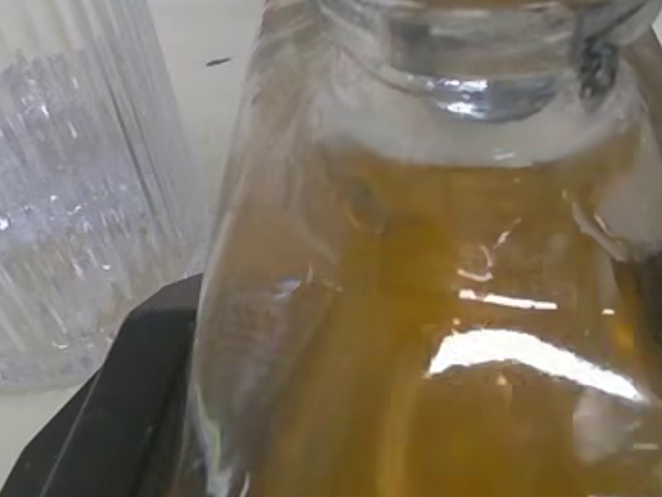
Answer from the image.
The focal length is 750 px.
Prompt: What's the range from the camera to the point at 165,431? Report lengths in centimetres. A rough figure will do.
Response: The camera is 7 centimetres from the point at 165,431.

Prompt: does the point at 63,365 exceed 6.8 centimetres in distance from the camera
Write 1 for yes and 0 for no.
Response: 1

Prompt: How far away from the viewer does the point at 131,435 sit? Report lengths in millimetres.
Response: Close to 65 millimetres.

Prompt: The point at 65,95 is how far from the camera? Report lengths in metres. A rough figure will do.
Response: Close to 0.12 metres.

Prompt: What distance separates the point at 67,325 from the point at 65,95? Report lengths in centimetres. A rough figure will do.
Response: Around 5 centimetres.

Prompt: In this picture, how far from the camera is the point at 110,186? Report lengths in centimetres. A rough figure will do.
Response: The depth is 14 centimetres.

